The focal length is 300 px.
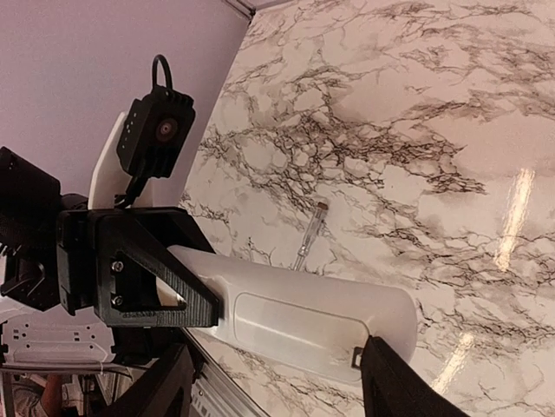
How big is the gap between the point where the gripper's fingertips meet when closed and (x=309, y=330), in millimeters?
19

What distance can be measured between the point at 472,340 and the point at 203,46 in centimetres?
75.1

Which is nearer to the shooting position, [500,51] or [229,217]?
[500,51]

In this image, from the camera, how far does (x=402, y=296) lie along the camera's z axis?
4.12 inches

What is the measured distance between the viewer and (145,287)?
0.160m

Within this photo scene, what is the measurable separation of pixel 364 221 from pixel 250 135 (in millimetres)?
273

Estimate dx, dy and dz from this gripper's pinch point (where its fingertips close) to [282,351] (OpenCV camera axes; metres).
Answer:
(0.003, 0.009, 0.022)

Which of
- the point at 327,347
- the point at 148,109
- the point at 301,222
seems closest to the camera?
the point at 327,347

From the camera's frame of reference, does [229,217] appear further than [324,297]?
Yes

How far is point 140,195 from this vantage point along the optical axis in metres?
0.189

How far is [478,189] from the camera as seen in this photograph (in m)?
0.258

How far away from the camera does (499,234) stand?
23.5cm

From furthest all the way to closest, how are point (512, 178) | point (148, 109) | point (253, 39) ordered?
1. point (253, 39)
2. point (512, 178)
3. point (148, 109)

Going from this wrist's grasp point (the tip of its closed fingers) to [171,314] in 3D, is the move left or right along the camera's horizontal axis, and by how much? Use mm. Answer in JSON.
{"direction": "left", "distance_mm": 53}

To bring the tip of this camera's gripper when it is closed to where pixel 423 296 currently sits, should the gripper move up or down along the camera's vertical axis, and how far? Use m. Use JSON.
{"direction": "down", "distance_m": 0.043}

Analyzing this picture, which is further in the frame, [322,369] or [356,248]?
[356,248]

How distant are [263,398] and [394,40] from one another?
55.2cm

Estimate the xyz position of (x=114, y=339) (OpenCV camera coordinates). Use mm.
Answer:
(-265, 224, 425)

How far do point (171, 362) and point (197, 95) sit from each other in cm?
68.2

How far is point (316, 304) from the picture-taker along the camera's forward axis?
0.111 m

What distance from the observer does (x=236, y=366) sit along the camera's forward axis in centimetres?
43.1

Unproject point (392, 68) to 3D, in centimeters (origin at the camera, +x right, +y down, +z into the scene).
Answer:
(16.4, -18.6, 35.3)

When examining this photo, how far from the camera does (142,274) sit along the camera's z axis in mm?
158

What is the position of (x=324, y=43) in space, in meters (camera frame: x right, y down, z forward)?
(0.090, -0.271, 0.445)

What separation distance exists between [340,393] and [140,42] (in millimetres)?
727

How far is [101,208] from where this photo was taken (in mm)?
171
